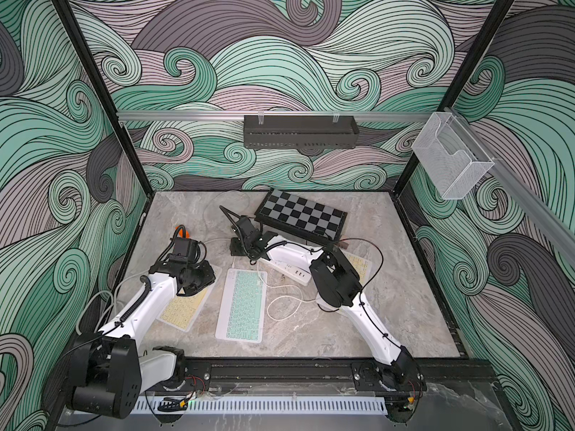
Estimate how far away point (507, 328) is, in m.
0.729
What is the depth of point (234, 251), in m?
0.921
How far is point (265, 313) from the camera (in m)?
0.870
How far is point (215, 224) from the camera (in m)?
1.118
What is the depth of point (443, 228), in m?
0.979
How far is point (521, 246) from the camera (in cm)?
68.7
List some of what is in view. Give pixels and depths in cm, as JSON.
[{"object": "green white keyboard", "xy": [241, 318], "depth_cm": 85.5}, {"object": "black white chessboard", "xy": [279, 208], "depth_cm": 112.1}]
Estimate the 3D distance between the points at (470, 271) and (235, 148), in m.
0.956
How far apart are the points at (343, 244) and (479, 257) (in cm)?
41.8
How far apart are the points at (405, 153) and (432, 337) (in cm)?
72.6
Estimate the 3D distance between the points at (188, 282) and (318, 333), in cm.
45.7
